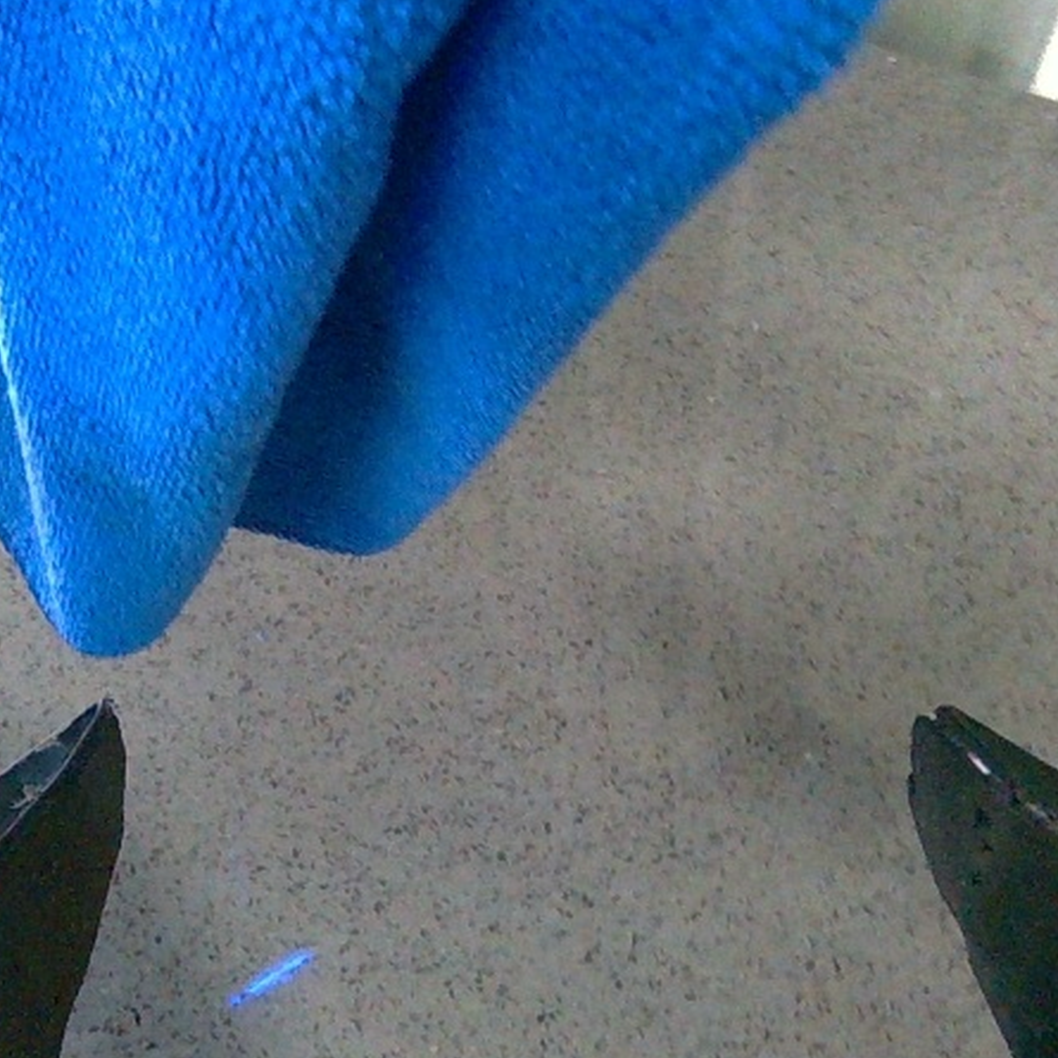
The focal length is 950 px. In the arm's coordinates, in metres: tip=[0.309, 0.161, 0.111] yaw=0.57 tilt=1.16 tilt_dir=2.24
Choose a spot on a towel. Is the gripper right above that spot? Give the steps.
Towel: pixel (269, 212)
Going straight down, the gripper lands at: (603, 1026)
Offset right in the picture ≈ -0.014 m
Offset up in the picture ≈ 0.034 m
Picture right, in the arm's axes = (cos(yaw), sin(yaw)) = (cos(0.57), sin(0.57)) = (0.842, 0.540)
Picture up, in the arm's axes = (-sin(yaw), cos(yaw)) = (-0.540, 0.842)
Move = offset right × picture right + offset up × picture up = -0.014 × (0.842, 0.540) + 0.034 × (-0.540, 0.842) = (-0.030, 0.021) m
Goal = tip + move = (0.309, 0.161) + (-0.030, 0.021) = (0.279, 0.182) m
Length of the move = √((-0.030)² + 0.021²) = 0.037 m
Lined up (within 0.02 m)? 0.037 ≥ 0.02, so no
